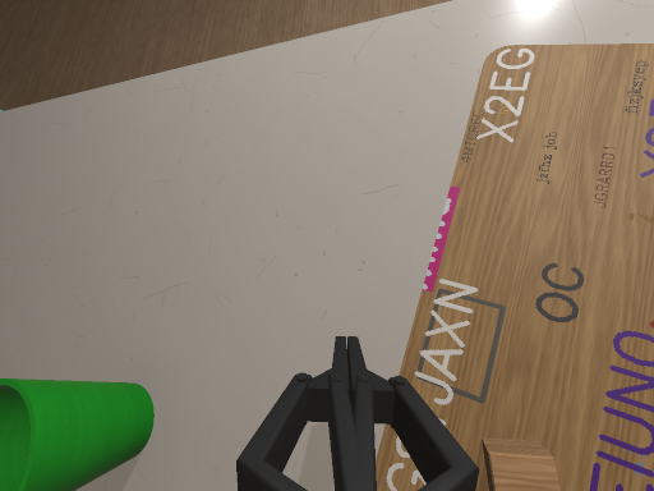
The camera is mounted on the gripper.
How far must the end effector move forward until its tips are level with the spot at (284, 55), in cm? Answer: 16.0 centimetres
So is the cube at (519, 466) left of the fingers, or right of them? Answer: right
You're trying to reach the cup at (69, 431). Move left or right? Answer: left
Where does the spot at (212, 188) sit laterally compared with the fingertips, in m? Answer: left 0.108 metres
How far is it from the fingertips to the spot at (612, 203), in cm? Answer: 16.2 centimetres
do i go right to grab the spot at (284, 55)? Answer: no
